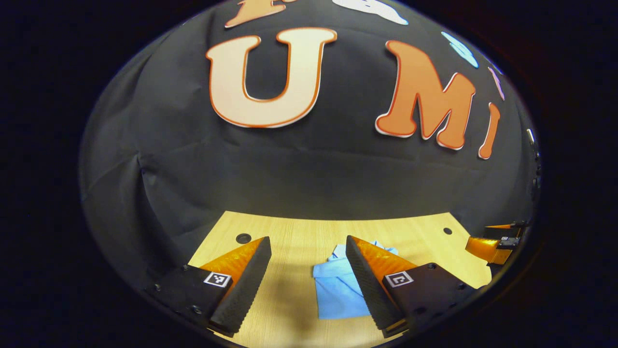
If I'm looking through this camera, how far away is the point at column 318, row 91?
27 cm
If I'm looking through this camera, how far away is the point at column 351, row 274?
31 cm
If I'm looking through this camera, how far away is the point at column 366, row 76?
24 cm
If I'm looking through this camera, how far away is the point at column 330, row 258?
37 cm
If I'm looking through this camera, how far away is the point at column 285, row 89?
27 cm
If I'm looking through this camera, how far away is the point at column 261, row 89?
28 cm
